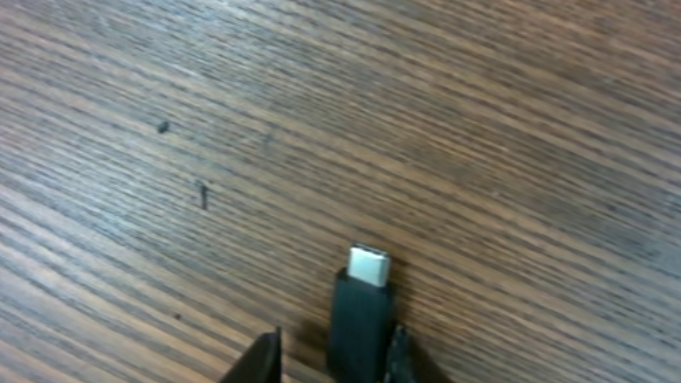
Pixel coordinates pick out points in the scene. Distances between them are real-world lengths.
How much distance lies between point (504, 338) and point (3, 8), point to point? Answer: roughly 12.6 cm
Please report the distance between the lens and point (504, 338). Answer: roughly 9.1 cm
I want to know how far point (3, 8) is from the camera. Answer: roughly 9.3 cm
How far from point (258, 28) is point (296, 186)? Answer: roughly 3.2 cm
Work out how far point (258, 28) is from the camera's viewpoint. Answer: roughly 8.4 cm
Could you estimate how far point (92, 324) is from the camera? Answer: roughly 11.1 cm
